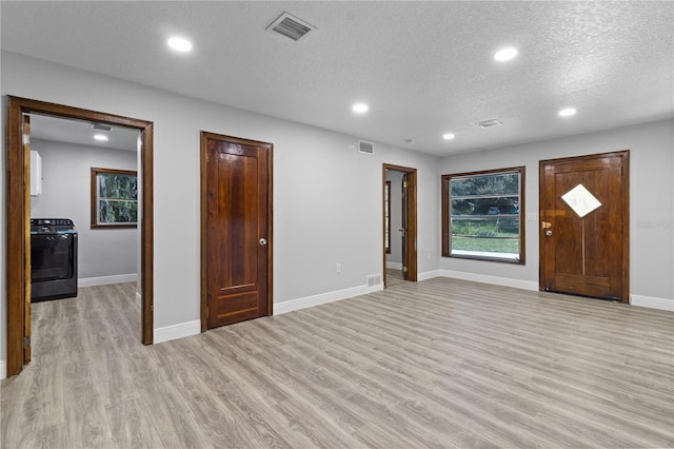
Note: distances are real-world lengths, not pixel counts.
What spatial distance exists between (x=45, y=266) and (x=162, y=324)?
10.5ft

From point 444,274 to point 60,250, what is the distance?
6883 millimetres

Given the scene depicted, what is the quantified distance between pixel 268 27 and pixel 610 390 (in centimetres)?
353

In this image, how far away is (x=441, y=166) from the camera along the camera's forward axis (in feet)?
23.2

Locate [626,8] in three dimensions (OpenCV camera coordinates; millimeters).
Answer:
(1821, -1357, 2086)

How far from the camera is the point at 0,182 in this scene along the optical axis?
2529mm

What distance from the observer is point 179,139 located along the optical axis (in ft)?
11.5

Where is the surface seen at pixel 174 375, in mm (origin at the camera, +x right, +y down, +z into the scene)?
(-1291, 1199, 2627)

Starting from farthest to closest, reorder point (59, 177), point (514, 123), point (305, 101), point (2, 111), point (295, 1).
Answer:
point (59, 177) → point (514, 123) → point (305, 101) → point (2, 111) → point (295, 1)

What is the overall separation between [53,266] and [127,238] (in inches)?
57.1

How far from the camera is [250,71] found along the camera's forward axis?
9.76 ft

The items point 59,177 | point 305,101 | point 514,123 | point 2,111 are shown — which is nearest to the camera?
point 2,111

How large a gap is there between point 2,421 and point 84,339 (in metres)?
1.49

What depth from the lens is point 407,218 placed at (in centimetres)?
663

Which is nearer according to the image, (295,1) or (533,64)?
(295,1)

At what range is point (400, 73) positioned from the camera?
3029mm

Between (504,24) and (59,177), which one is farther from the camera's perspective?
(59,177)

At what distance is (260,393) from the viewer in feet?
7.75

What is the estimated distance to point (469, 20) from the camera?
222cm

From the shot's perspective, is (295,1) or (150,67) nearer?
(295,1)

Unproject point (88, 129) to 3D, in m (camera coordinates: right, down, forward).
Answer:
(-3.72, -1.43, 4.96)

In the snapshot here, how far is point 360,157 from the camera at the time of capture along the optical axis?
213 inches

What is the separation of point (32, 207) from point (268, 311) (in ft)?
15.2
